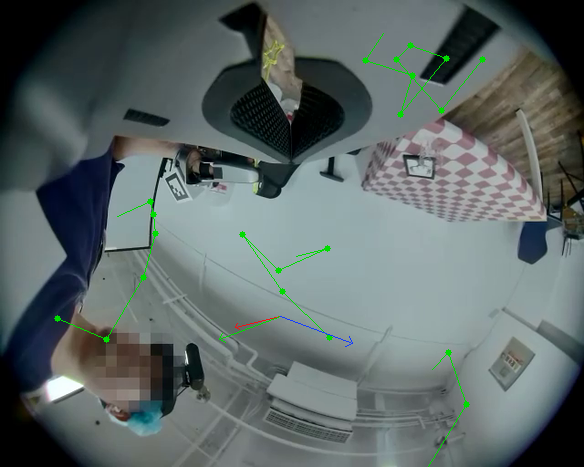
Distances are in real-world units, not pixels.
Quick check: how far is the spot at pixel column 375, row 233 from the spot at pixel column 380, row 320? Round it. 3 ft
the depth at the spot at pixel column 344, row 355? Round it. 4 ft
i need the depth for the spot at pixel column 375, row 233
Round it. 4 ft
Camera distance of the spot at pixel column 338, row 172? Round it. 4 ft
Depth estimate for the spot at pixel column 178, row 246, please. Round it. 7 ft
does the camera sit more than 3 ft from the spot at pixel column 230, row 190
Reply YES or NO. YES
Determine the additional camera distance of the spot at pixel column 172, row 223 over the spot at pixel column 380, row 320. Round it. 3 ft
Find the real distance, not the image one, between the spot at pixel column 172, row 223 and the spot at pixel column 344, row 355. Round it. 11 ft
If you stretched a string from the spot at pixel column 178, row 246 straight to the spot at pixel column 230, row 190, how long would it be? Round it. 5 ft
